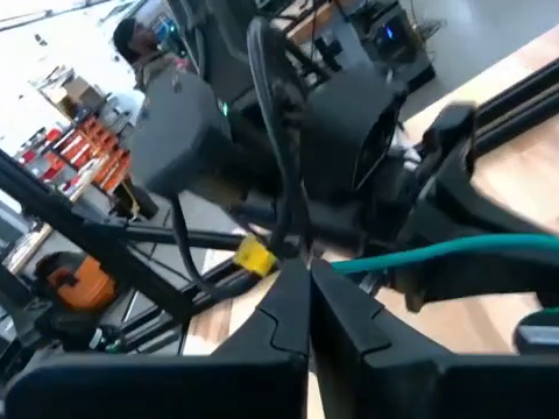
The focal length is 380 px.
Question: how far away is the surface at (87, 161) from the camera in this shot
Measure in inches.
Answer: 169.0 inches

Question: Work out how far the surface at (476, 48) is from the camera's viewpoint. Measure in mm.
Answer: 2257 millimetres

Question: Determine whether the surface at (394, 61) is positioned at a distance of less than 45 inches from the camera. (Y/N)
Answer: N

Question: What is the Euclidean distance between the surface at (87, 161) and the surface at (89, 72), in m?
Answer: 1.256 metres

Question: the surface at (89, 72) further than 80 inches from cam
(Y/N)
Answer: Y

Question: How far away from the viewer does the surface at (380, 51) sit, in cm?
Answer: 228.3 centimetres

